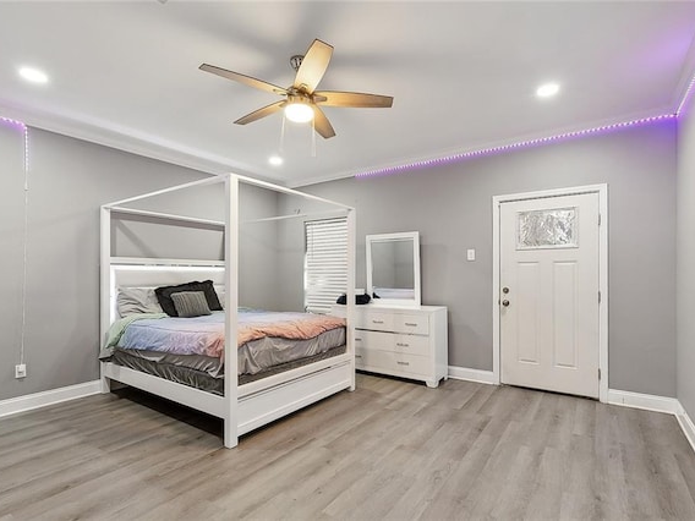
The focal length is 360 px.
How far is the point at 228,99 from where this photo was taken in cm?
300

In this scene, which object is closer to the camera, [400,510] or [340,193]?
[400,510]

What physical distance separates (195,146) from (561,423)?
14.6 feet

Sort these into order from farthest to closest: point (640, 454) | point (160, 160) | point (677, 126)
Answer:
point (160, 160) → point (677, 126) → point (640, 454)

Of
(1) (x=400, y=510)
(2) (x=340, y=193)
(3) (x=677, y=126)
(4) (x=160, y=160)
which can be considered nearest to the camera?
(1) (x=400, y=510)

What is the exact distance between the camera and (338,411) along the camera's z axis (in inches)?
124

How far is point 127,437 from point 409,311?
269cm

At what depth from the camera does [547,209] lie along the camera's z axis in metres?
3.60

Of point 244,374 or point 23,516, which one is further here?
point 244,374

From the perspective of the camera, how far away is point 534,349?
3.64m

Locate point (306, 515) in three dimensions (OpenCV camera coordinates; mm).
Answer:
(-201, 1259, 1797)

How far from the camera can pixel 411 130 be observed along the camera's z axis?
3.60 metres

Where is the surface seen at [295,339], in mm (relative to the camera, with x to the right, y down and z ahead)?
(-433, 660, 3047)

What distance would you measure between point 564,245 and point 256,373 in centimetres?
308

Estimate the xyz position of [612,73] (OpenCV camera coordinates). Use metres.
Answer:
(1.88, -1.33, 2.54)

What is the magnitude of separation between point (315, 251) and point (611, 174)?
3.59 meters

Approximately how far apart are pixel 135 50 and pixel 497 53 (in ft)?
7.64

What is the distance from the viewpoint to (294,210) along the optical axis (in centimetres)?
558

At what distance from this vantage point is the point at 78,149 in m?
3.62

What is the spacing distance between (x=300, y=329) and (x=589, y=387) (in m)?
2.74

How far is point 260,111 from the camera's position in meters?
2.62

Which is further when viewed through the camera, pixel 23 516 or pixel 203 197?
pixel 203 197

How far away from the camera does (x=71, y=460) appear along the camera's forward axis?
93.3 inches
